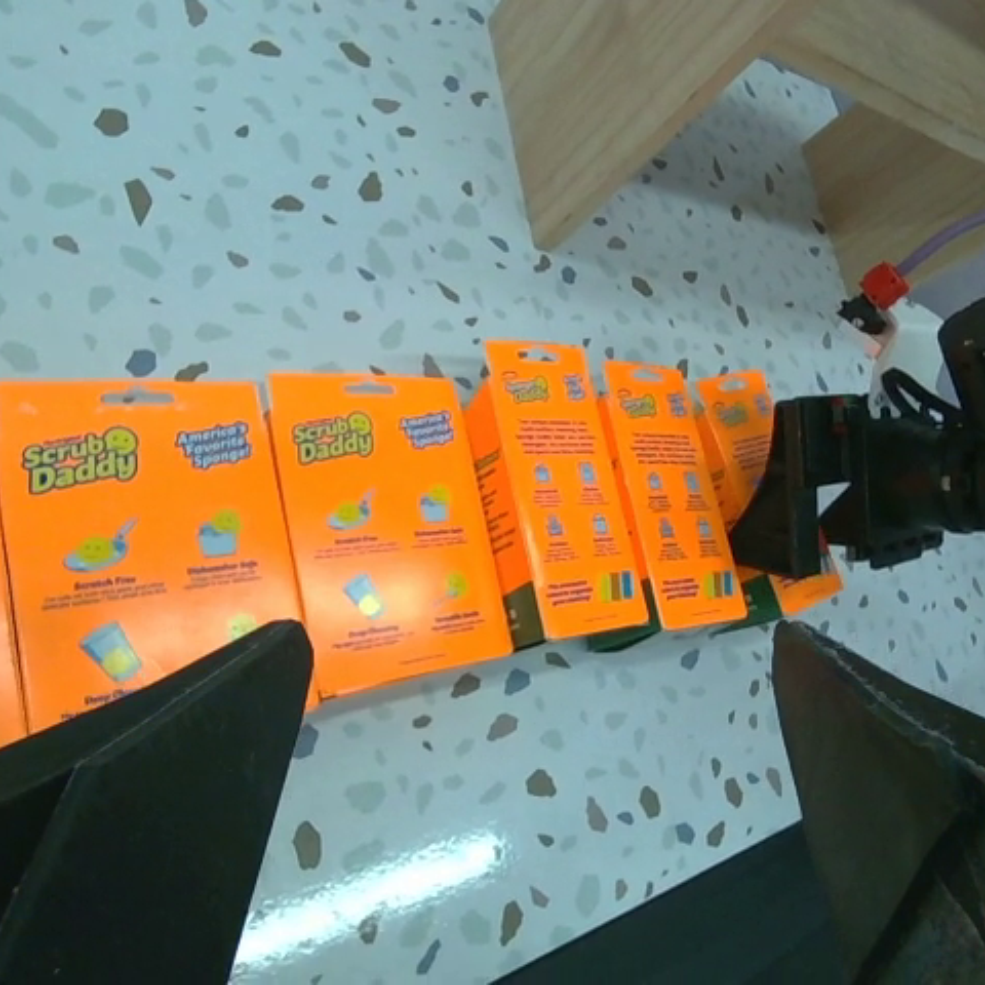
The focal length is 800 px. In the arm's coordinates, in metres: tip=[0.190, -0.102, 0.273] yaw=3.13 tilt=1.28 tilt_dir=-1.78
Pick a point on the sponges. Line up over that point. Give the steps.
Sponges: at (395, 524)
Where the gripper would land: (217, 739)
Gap right in the image ≈ 0.056 m
Gap up in the image ≈ 0.101 m
Image right, in the arm's axes = (cos(yaw), sin(yaw)) = (cos(3.13), sin(3.13)) = (-1.000, 0.012)
Image up, in the arm's axes = (-sin(yaw), cos(yaw)) = (-0.012, -1.000)
Move = gap right × image right + gap up × image up = 0.056 × (-1.000, 0.012) + 0.101 × (-0.012, -1.000) = (-0.057, -0.100) m
New position = tip + move = (0.190, -0.102) + (-0.057, -0.100) = (0.133, -0.202) m
Length of the move = √((-0.057)² + (-0.100)²) = 0.115 m
Already lined up (within 0.02 m)? 0.115 ≥ 0.02, so no
